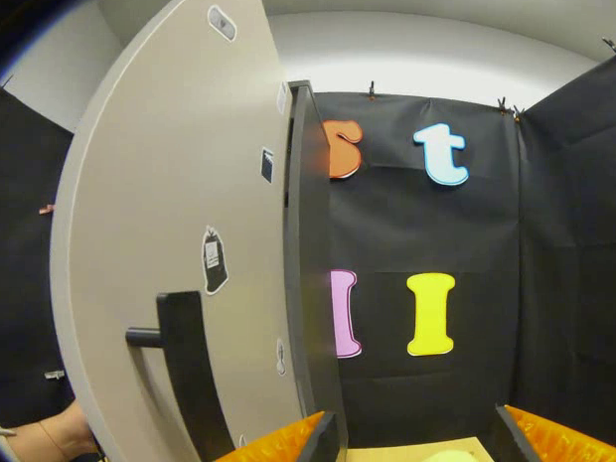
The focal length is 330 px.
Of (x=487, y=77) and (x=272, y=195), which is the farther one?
(x=487, y=77)

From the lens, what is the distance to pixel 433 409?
0.803 m

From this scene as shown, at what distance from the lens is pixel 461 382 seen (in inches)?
31.55

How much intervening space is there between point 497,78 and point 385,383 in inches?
53.94

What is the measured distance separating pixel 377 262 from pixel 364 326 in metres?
0.215

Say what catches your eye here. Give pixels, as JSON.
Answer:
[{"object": "cabinet door", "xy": [178, 263]}]

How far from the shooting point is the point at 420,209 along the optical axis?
0.904 meters

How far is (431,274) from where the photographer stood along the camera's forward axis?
871 mm

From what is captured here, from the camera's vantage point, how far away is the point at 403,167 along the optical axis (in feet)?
3.051

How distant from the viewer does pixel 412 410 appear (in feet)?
2.671

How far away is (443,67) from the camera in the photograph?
1.055 metres

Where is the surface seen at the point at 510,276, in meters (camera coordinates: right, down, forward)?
(0.610, 0.150, 0.820)

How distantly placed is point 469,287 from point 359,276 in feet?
1.104

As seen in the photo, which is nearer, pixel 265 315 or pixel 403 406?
pixel 265 315

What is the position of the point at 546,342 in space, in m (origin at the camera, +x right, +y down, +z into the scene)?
(0.643, 0.344, 0.645)

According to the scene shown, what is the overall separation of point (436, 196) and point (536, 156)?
355mm

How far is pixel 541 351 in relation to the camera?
0.657 meters

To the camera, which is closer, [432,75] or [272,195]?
[272,195]
